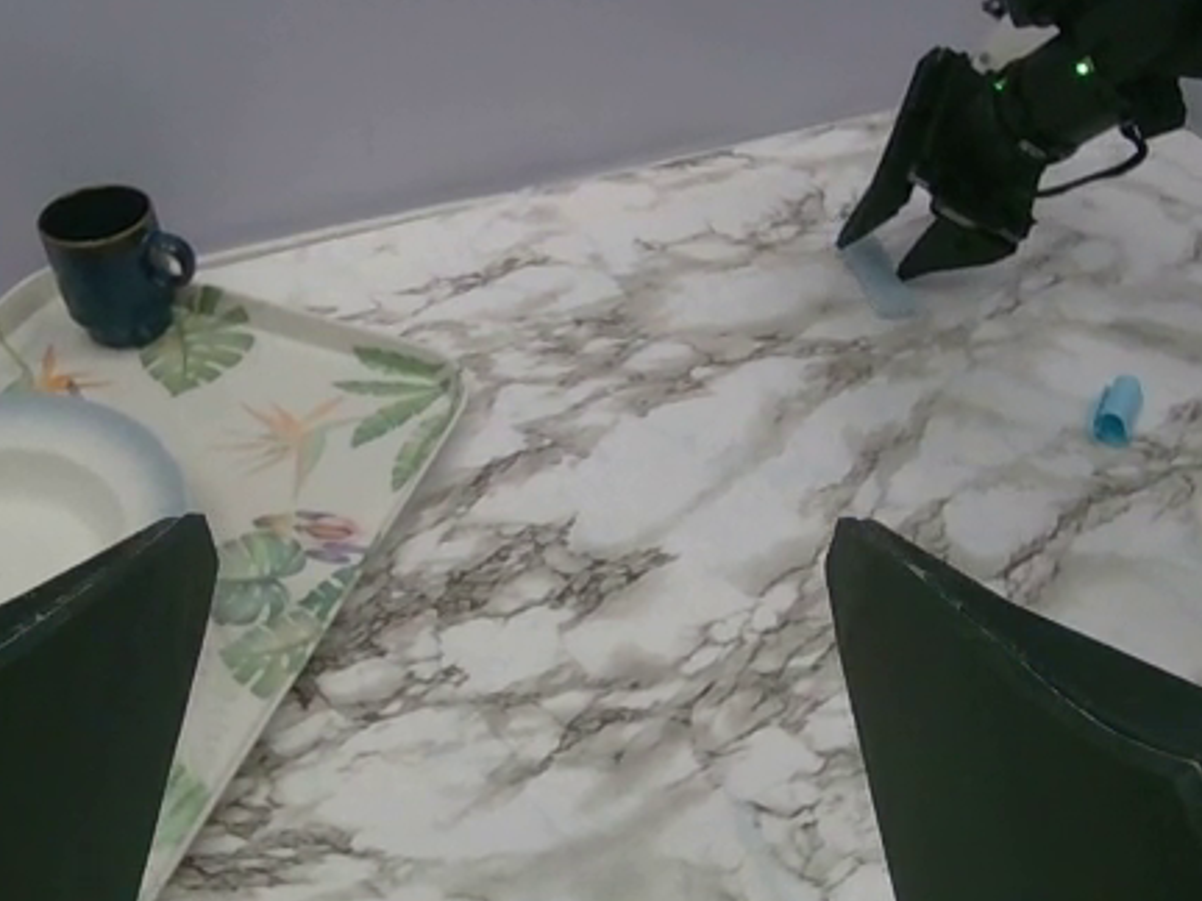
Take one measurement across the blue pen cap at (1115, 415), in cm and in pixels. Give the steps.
True size: about 3.9 cm
Edges: (1108, 442), (1128, 375)
Size in the image = sqrt((1128 - 1108)^2 + (442 - 375)^2) = 70 px
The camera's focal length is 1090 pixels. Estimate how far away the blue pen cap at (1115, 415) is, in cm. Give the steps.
Distance from the camera = focal length * true size / size in the image = 1090 * 3.9 / 70 = 60.7 cm
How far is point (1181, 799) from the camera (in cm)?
6.4
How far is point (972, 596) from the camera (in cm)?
11.1
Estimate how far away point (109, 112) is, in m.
0.650
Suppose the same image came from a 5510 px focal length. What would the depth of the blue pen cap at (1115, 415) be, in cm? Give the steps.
Distance from the camera = focal length * true size / size in the image = 5510 * 3.9 / 70 = 307.0 cm
